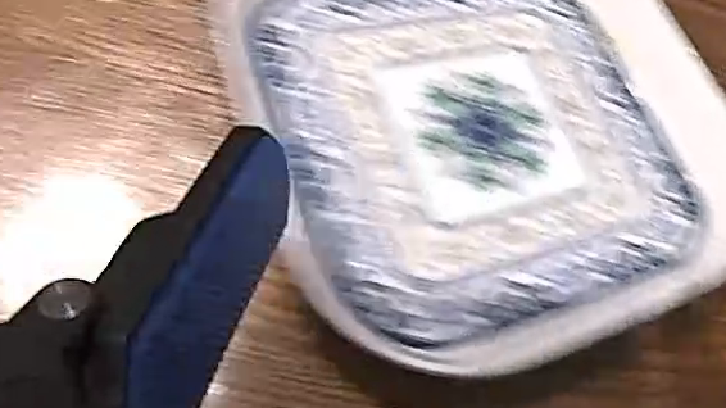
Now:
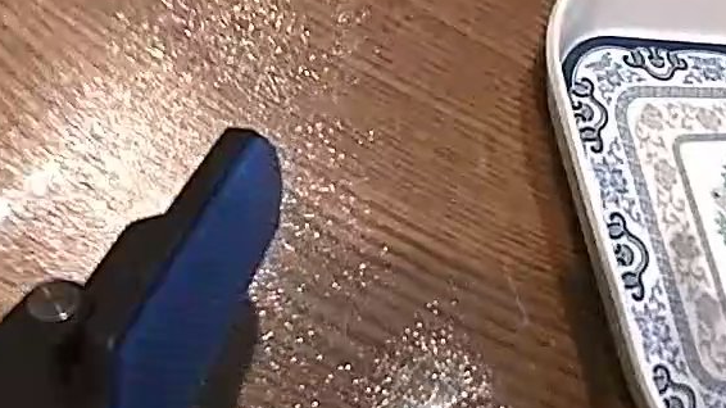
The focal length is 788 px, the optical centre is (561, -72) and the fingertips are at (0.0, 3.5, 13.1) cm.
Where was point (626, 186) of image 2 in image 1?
[315, 114]
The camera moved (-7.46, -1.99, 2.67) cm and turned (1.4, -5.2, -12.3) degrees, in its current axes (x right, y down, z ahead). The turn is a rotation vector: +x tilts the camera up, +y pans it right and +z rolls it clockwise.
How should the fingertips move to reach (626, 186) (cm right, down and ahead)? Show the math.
Same point in image 1: (315, 114)
Lens distortion: significant, but it mostly cancels in the depth
With the camera's turn undone = (315, 114) rotated by (-1.4, 5.2, 12.3) degrees = (355, 81)
Shift in x = 355 - 626 = -271 px
Pixels from centre = 355 - 561 = -206 px
Depth = (focal length × move right - pixels from centre × move ahead) / shift = (788 × (-7.46) - (-206) × 2.67) / (-271) = (-5878.48 - (-550.02)) / (-271) = -5328.46 / (-271) = 19.7 cm
Right of the camera ≈ 1.7 cm
Down from the camera ≈ 6.7 cm
Offset = (right, down, depth) - fingertips = (1.7, 6.7, 19.7) - (0.0, 3.5, 13.1) = (1.7, 3.2, 6.6) cm
If I closed now, would that point be between the fingertips? no
